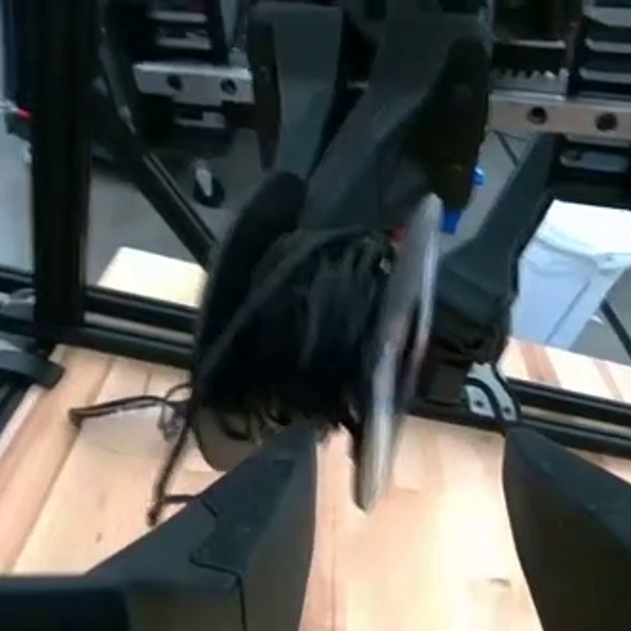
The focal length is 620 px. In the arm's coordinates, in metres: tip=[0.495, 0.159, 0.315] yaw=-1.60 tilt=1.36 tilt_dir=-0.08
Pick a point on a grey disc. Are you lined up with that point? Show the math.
Grey disc: pixel (388, 371)
Going straight down, the gripper lands: below the picture
Gap right in the picture ≈ -0.005 m
Gap up in the picture ≈ 0.020 m
Picture right, in the arm's axes = (cos(yaw), sin(yaw)) = (cos(-1.60), sin(-1.60)) = (-0.029, -1.000)
Picture up, in the arm's axes = (-sin(yaw), cos(yaw)) = (1.000, -0.029)
Move = gap right × picture right + gap up × picture up = -0.005 × (-0.029, -1.000) + 0.020 × (1.000, -0.029) = (0.020, 0.004) m
Goal = tip + move = (0.495, 0.159) + (0.020, 0.004) = (0.515, 0.163) m
Length of the move = √(0.020² + 0.004²) = 0.02040 m
Lined up (within 0.02 m)? 0.02040 ≥ 0.02, so no
